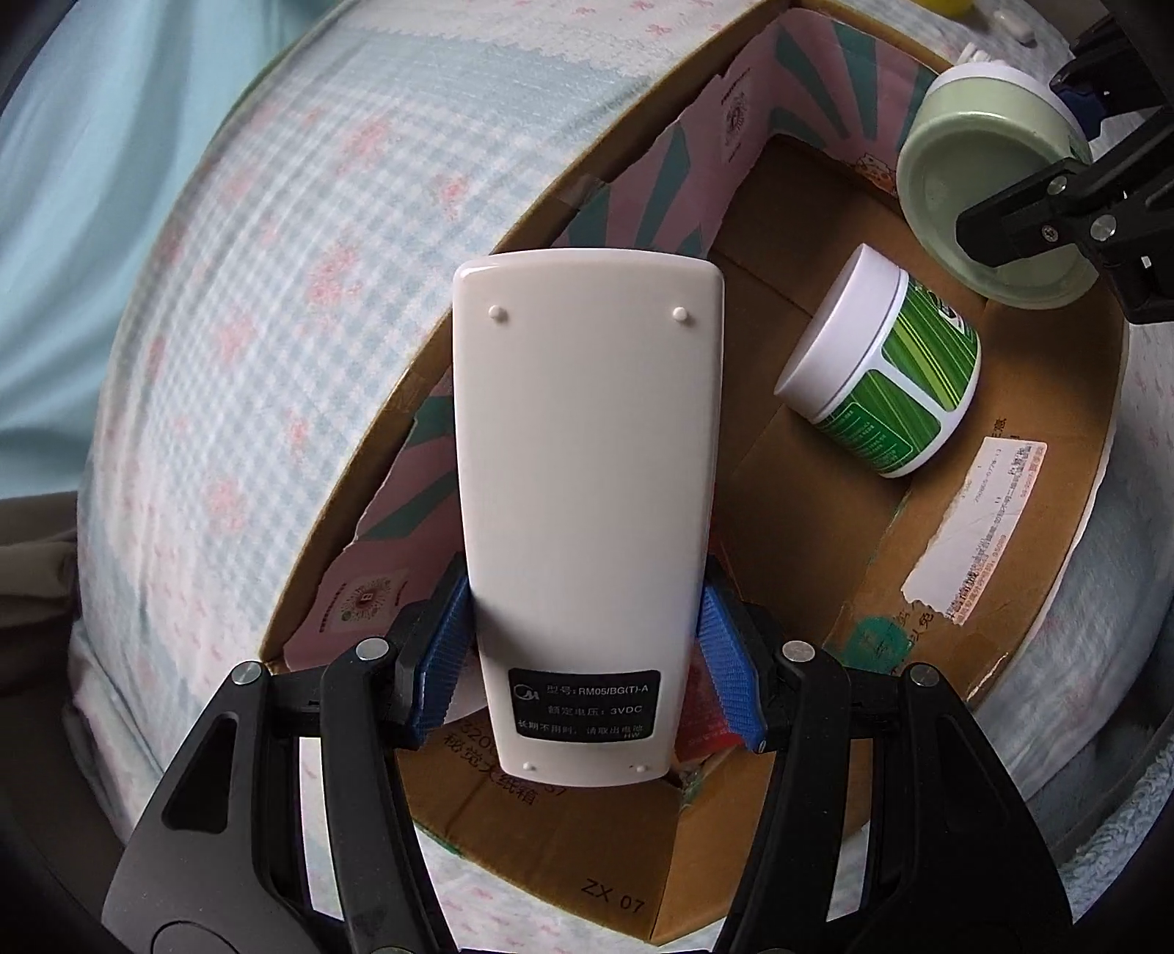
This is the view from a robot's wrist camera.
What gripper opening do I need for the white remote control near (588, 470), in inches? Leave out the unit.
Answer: 2.2
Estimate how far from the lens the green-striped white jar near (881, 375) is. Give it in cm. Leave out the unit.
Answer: 11.4
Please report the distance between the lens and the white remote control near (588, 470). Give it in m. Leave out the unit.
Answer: 0.095
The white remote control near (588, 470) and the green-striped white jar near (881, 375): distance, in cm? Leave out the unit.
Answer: 9.5
